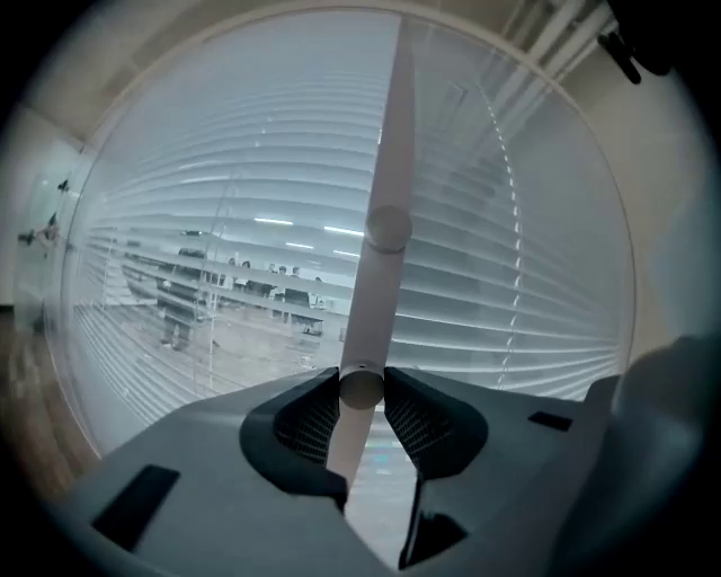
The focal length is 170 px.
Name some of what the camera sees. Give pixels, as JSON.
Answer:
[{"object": "thin white tilt wand", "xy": [376, 247]}]

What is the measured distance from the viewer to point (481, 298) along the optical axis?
14.7 centimetres

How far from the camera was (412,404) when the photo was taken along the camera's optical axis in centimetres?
7.0

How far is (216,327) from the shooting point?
13.1cm

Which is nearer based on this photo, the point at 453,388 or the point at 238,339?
the point at 453,388

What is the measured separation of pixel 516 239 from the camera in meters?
0.15

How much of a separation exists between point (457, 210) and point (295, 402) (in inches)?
7.61

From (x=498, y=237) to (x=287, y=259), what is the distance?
0.21 m

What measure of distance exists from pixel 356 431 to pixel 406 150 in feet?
0.70

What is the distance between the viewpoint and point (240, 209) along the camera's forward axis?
13.5 centimetres

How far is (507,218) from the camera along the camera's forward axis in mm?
152

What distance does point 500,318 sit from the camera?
0.15m

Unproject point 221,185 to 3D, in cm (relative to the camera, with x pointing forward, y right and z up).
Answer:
(13.2, -14.7, 10.8)

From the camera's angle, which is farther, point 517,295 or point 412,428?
point 517,295

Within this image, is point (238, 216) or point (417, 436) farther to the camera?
point (238, 216)

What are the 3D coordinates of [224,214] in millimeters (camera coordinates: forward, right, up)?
(134, -135, 73)

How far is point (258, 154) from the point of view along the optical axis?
0.441 feet

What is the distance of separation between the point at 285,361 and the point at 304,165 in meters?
0.18
